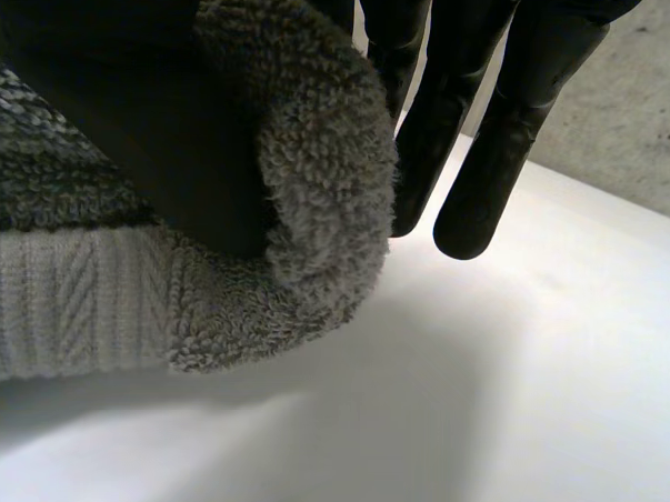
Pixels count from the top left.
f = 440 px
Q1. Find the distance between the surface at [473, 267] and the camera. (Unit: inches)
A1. 8.9 inches

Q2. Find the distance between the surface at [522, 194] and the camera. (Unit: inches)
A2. 15.5 inches

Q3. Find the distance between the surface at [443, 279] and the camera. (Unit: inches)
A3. 8.3 inches

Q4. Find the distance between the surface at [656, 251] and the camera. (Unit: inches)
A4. 13.8 inches

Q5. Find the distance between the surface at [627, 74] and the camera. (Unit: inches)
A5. 18.9 inches

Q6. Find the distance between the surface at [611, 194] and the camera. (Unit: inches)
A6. 20.3 inches

